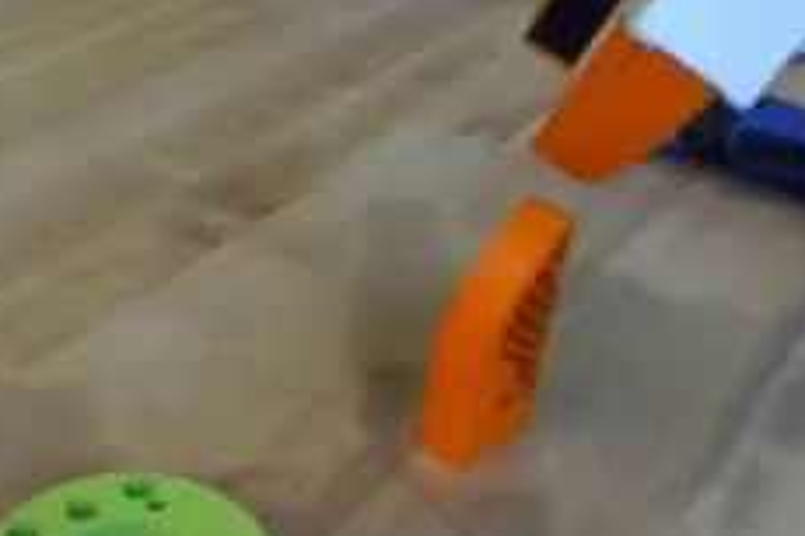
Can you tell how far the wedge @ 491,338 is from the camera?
Approximately 41.7 centimeters.
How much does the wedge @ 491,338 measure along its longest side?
I'd guess 9.4 centimeters.
